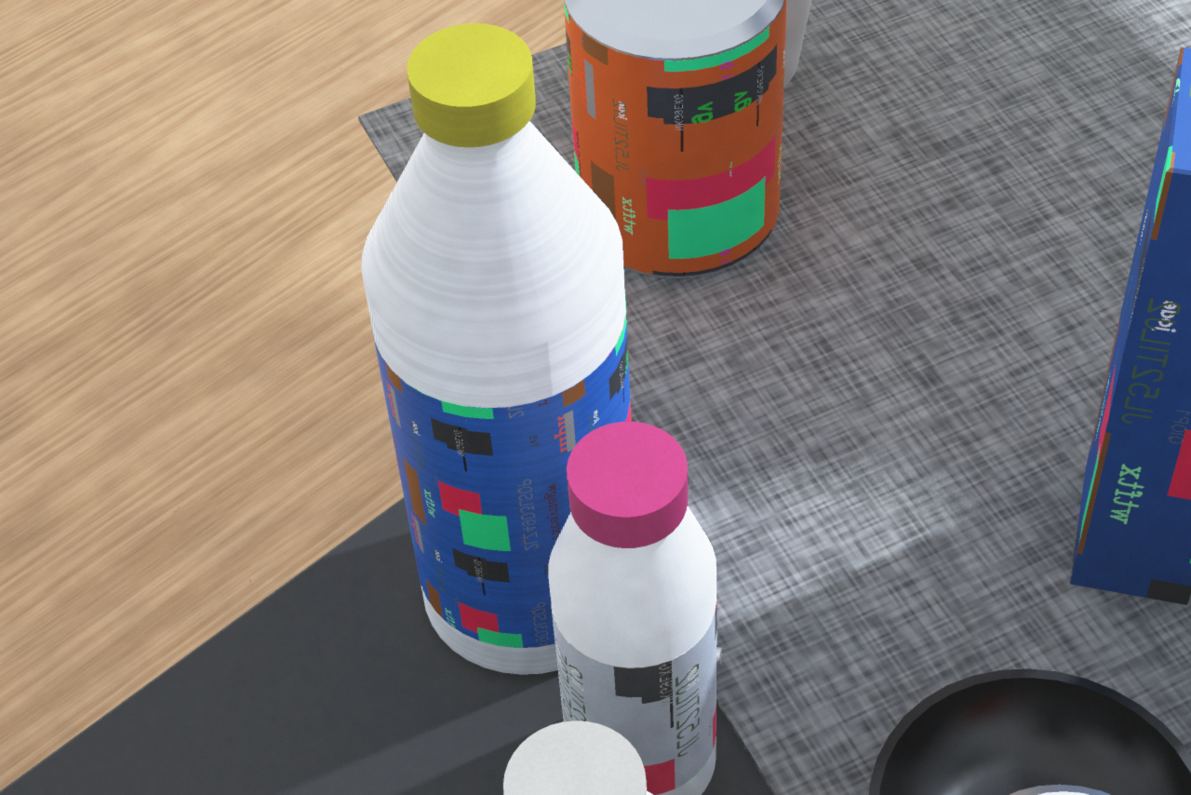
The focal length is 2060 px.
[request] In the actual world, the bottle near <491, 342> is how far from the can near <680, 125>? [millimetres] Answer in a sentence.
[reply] The can near <680, 125> lies at a distance from the bottle near <491, 342> of about 184 mm.
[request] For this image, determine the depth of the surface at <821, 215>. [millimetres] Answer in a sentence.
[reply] The surface at <821, 215> is at a depth of 755 mm.
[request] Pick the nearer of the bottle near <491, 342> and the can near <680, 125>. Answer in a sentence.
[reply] Checking the bottle near <491, 342> against the can near <680, 125>, the one with less depth is the bottle.
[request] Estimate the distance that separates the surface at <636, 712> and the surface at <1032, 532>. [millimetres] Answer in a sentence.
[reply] The 3D distance between the surface at <636, 712> and the surface at <1032, 532> comes to 171 mm.
